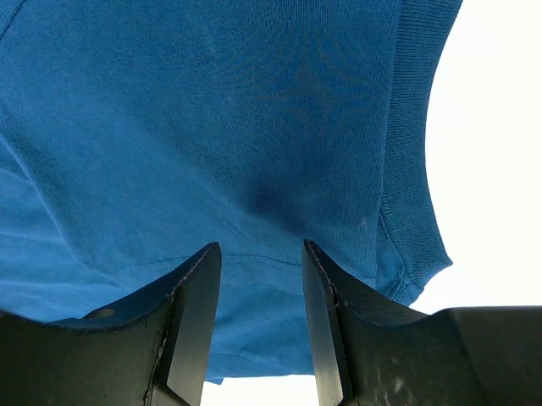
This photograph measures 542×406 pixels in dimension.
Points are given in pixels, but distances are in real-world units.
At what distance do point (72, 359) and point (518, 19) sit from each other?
143mm

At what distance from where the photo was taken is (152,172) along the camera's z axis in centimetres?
14.8

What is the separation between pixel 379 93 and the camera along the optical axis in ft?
0.375

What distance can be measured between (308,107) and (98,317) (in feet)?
0.305

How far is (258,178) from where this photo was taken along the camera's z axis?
0.474 ft

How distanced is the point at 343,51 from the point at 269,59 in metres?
0.024

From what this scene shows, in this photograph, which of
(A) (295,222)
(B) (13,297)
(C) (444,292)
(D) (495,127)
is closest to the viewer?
(D) (495,127)

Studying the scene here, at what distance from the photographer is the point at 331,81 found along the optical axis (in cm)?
11.4

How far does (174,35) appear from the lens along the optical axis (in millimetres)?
110

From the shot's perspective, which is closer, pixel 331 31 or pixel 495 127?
pixel 331 31

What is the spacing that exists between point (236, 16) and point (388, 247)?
117 millimetres

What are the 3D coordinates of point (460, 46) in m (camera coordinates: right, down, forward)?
(0.063, -0.053, 0.111)

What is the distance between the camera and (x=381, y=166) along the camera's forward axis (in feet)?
0.432

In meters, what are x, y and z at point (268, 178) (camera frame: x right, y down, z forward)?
(-0.002, -0.011, 0.145)

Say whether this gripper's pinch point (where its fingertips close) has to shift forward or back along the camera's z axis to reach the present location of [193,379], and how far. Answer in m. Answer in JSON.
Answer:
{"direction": "back", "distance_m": 0.057}

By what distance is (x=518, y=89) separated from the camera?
117 mm

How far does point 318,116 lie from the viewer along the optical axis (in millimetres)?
123

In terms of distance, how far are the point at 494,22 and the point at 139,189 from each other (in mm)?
150

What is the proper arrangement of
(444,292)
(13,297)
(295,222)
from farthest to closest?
(13,297), (444,292), (295,222)

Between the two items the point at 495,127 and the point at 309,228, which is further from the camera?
the point at 309,228

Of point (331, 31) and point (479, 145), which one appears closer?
point (331, 31)

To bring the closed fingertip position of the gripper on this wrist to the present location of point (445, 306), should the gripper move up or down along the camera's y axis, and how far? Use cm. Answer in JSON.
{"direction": "down", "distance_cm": 4.4}

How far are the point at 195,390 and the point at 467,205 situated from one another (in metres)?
0.138

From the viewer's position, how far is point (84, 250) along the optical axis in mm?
170

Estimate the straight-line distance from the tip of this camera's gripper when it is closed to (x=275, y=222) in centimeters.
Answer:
1.8

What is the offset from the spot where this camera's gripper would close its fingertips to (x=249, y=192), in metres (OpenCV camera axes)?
(-0.005, -0.025, 0.001)

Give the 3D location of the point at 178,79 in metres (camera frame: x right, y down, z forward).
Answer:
(-0.034, -0.045, 0.119)
